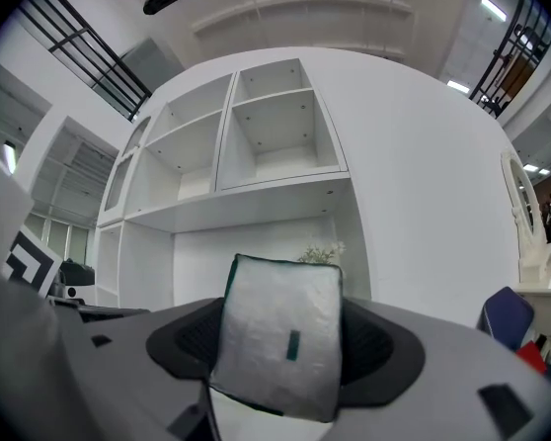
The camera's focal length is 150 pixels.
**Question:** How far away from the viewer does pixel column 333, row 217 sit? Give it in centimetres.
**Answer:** 48.0 centimeters.

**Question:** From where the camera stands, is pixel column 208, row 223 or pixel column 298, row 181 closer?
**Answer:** Pixel column 298, row 181 is in front.

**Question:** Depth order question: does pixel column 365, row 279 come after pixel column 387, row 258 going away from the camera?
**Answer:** no

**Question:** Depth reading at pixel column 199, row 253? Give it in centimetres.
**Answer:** 55.9 centimeters from the camera.

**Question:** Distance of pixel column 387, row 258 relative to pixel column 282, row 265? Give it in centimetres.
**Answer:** Roughly 48.0 centimeters.

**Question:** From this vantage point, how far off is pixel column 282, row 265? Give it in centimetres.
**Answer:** Estimated at 8.7 centimeters.

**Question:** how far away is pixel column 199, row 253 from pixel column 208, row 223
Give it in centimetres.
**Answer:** Estimated: 14.7 centimeters.

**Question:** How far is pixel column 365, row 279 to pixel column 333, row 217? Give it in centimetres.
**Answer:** It comes to 28.1 centimeters.

